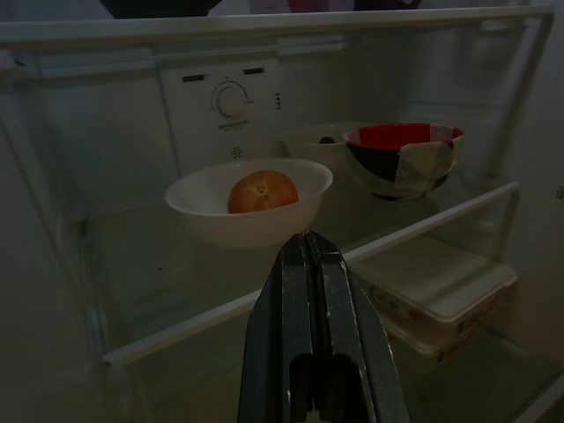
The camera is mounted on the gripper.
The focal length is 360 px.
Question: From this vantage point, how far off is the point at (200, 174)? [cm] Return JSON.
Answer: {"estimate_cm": 40.8}

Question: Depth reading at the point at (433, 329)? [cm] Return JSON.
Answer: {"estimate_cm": 44.2}

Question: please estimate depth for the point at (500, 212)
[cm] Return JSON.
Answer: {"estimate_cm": 46.9}

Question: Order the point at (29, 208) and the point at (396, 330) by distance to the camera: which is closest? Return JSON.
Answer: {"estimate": "point at (29, 208)"}

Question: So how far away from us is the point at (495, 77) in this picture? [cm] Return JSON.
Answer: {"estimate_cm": 42.9}

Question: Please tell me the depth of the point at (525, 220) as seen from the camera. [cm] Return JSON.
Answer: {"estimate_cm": 44.7}

